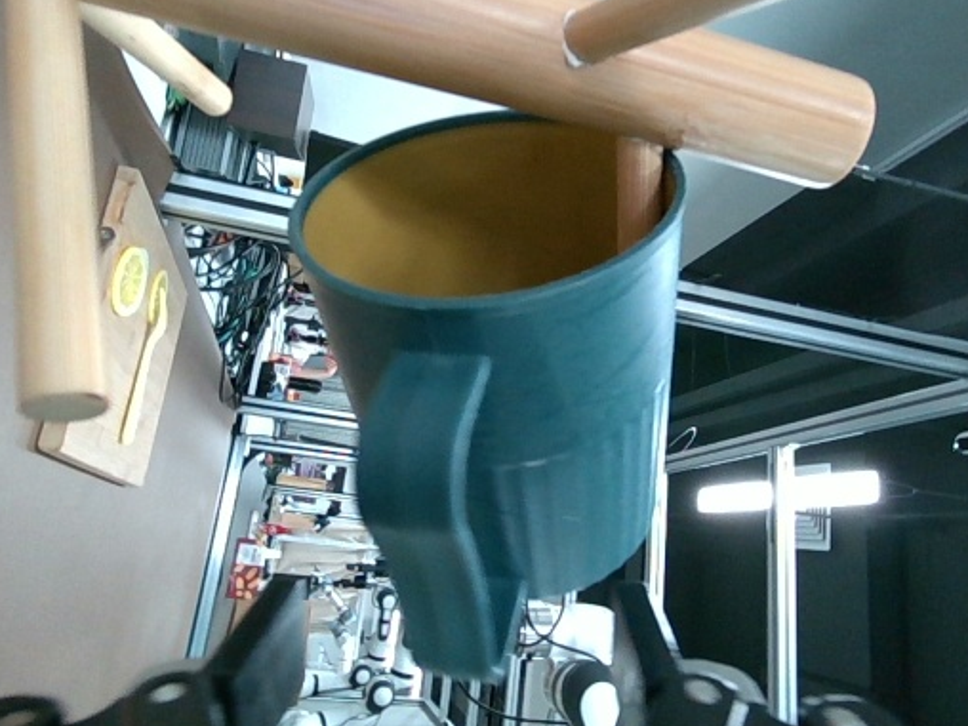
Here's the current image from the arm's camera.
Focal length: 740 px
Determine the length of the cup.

Maybe 4.5 in.

